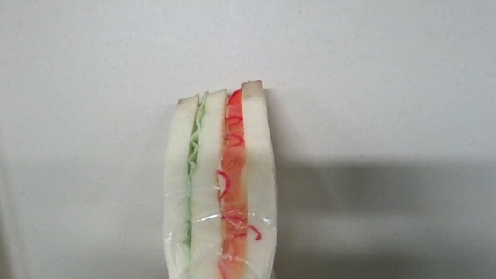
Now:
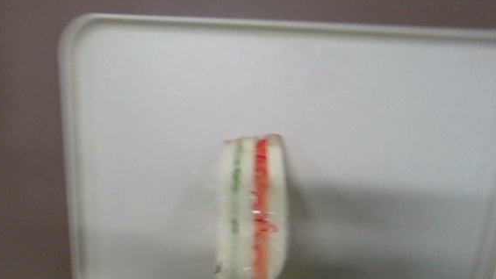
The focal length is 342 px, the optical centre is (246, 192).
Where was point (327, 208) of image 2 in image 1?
[338, 186]
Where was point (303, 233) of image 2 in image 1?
[306, 226]
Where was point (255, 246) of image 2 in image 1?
[224, 259]
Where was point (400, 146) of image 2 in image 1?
[444, 80]
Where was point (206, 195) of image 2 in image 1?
[163, 183]
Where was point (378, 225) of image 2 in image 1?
[417, 204]
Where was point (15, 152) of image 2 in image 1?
out of view
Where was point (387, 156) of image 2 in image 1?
[424, 98]
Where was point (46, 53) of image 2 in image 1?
out of view
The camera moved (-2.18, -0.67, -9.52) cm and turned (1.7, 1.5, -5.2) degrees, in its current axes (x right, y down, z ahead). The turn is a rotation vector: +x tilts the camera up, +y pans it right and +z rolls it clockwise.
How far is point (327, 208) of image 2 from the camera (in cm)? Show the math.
In image 1: (338, 186)
Lens distortion: small
Without the rotation = (338, 186) rotated by (-1.7, -1.5, 5.2) degrees = (328, 204)
Parallax in y = 204 - 208 = -4 px, too small to triangulate
Estimated depth: about 29.7 cm
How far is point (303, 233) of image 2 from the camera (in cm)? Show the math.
In image 1: (306, 226)
Lens distortion: small
Without the rotation = (306, 226) rotated by (-1.7, -1.5, 5.2) degrees = (293, 241)
Parallax in x = 293 - 303 = -10 px
Pixels from centre = 293 - 246 = 47 px
Depth = (focal length * move right - pixels from centre * move ahead) / parallax = (342 * (-2.18) - 47 * (-9.52)) / (-10) = (-745.56 - (-447.44)) / (-10) = -298.12 / (-10) = 29.8 cm
